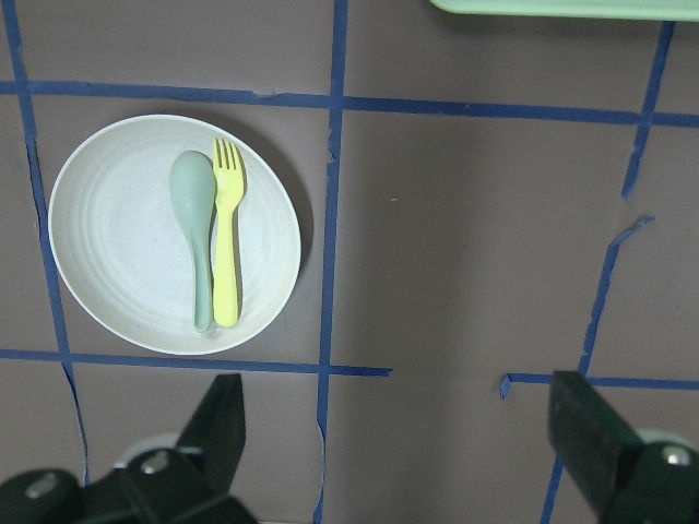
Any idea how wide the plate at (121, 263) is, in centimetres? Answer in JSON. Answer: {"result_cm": 19.7}
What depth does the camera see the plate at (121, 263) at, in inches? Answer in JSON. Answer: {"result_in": 17.0}
